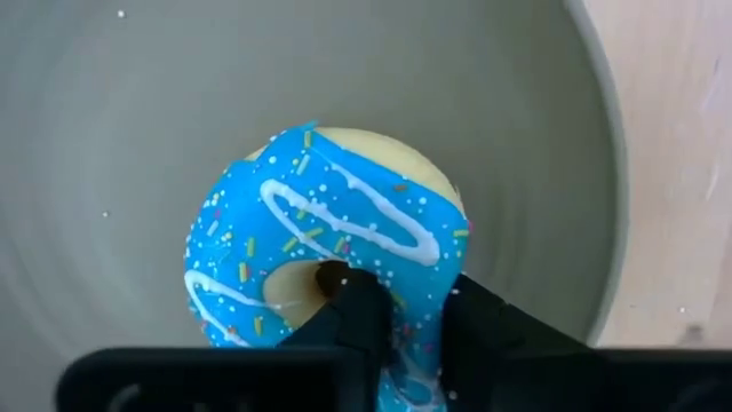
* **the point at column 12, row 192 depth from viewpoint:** 4.5 in
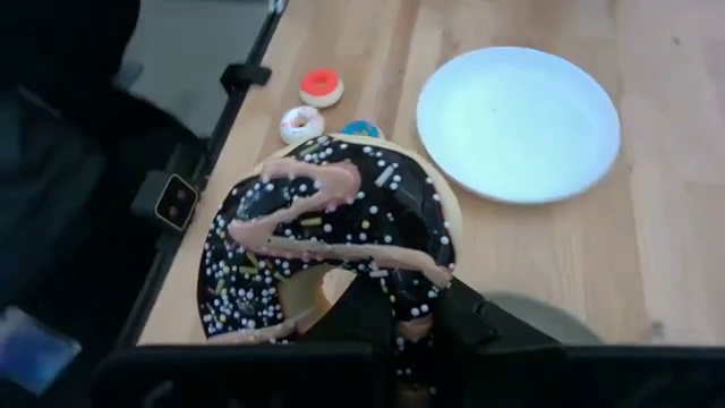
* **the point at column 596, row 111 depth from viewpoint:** 14.2 in
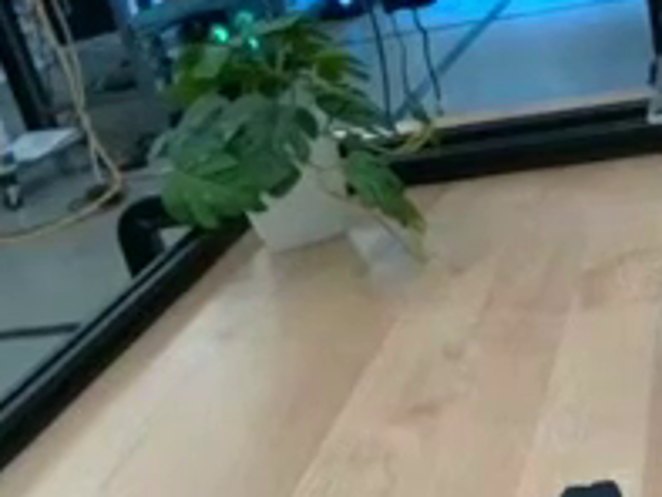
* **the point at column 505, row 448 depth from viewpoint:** 16.8 in
